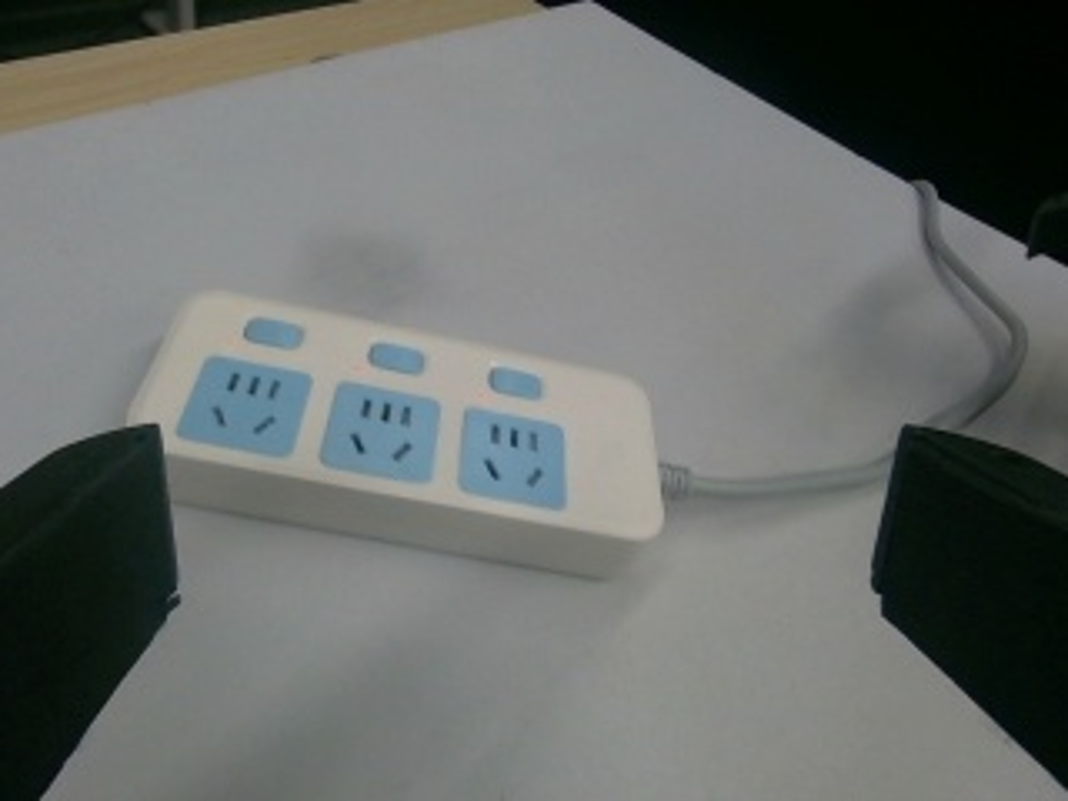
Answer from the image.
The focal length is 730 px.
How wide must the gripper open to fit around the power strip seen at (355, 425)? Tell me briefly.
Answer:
Roughly 7.3 centimetres.
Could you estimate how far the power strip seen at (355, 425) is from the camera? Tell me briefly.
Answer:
Depth: 22.9 centimetres.
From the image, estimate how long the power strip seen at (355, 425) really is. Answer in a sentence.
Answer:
It comes to about 16.7 centimetres.
